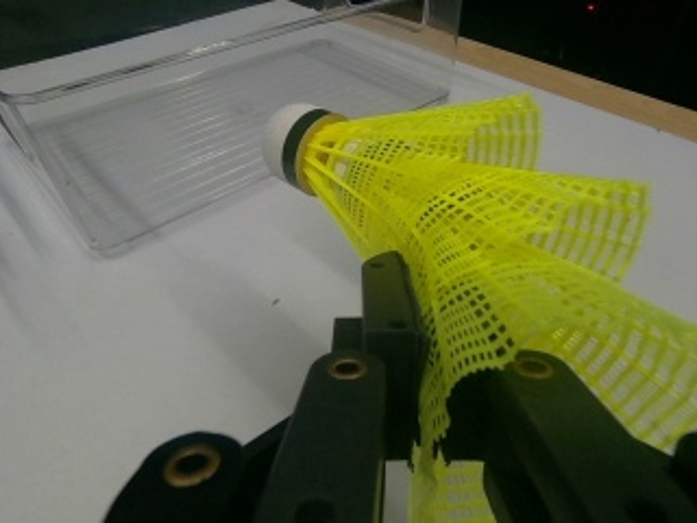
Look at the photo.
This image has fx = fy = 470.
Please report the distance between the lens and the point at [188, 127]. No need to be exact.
0.22 meters, roughly.
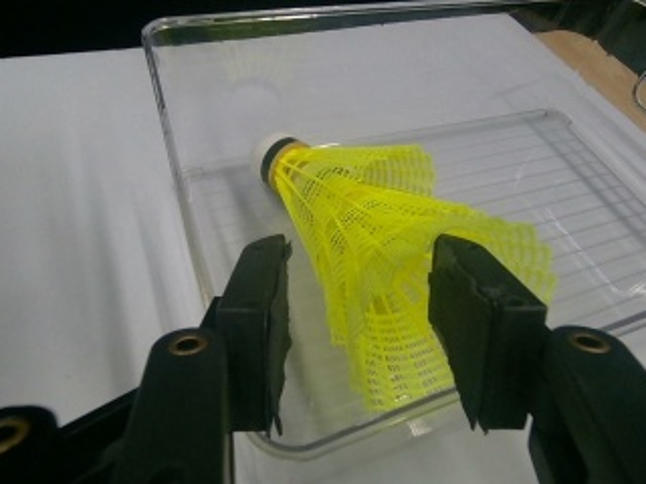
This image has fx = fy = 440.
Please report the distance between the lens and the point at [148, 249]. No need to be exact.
0.19 meters, roughly.
